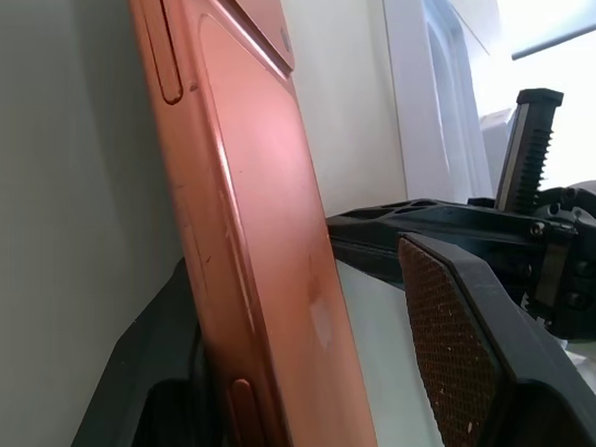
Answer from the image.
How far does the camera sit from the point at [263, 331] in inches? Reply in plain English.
About 2.5 inches from the camera.

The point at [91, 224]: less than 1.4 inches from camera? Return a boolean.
false

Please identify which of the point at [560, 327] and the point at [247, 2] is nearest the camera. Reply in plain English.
It's the point at [247, 2].

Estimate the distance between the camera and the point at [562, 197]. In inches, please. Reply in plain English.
It's about 6.2 inches away.

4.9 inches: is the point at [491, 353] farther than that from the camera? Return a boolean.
false

